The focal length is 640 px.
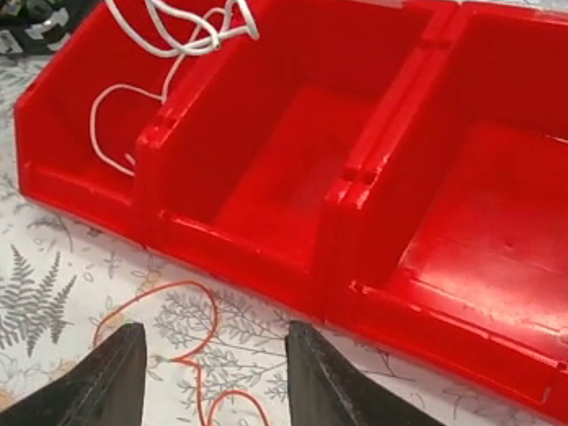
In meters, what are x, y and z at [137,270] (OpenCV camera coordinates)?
(-0.095, 0.037, 0.407)

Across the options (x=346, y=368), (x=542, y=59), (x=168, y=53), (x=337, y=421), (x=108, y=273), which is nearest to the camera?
(x=337, y=421)

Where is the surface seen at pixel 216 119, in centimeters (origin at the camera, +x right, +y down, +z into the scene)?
(-4.1, -5.5, 38.4)

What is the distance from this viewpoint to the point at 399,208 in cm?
33.5

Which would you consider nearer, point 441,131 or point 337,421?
point 337,421

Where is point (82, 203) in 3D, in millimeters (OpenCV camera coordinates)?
(-129, -6, 402)

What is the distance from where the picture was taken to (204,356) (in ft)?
1.180

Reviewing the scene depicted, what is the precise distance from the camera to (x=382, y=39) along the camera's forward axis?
0.385m

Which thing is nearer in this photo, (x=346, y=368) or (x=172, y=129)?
(x=346, y=368)

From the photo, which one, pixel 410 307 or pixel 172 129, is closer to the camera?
pixel 410 307

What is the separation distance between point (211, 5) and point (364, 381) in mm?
375

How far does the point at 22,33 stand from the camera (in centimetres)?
54.7

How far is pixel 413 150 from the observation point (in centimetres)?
32.8

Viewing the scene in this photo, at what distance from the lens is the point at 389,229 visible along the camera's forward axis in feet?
1.090

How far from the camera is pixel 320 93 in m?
0.449

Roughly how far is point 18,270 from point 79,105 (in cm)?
12.4

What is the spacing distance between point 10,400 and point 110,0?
10.72 inches

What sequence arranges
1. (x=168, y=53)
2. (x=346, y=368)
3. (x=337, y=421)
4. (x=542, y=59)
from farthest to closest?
(x=168, y=53), (x=542, y=59), (x=346, y=368), (x=337, y=421)

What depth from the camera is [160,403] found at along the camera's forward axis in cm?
34.9

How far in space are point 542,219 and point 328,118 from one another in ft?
0.490

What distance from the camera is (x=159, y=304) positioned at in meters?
0.387

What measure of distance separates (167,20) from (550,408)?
0.352 m

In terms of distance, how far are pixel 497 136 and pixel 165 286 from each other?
217 mm
